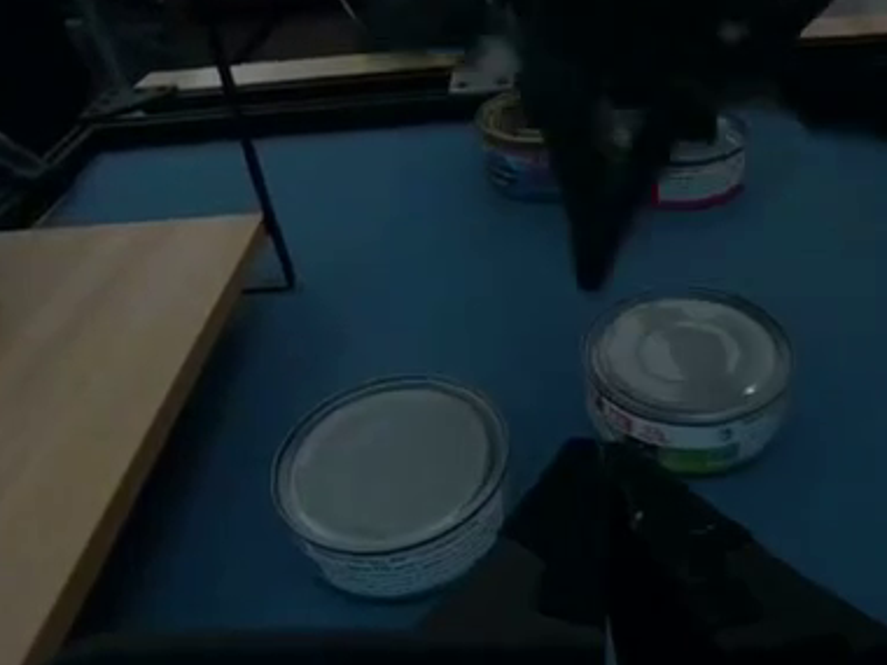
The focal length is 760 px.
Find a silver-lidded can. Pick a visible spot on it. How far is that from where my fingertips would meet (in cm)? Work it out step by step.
Where the fingertips would meet: pixel (614, 483), depth ≈ 11.0 cm
Silver-lidded can: pixel (687, 346), depth ≈ 29.8 cm
Forward = object depth − fingertip depth = 29.8 − 11.0 = 18.8 cm
Right of the fingertips ≈ 4.6 cm
Down from the fingertips ≈ -2.1 cm
Total distance = √(forward² + right² + down²) = √(18.8² + 4.6² + (-2.1)²) = 19.5 cm
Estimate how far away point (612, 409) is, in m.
0.290
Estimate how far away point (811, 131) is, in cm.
52.9
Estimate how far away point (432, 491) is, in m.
0.262
